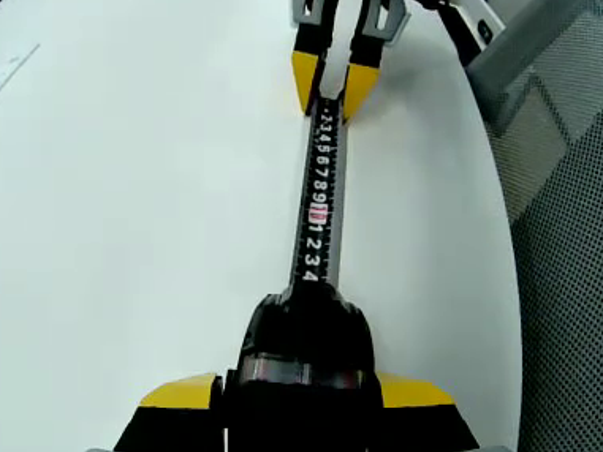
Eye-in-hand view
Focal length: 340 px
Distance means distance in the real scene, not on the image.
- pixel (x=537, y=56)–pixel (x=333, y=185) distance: 26.1 cm
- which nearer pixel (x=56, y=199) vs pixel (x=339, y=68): Pixel (x=56, y=199)
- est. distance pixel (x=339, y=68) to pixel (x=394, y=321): 21.9 cm
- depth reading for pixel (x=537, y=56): 24.3 cm
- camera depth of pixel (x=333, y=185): 21.3 cm
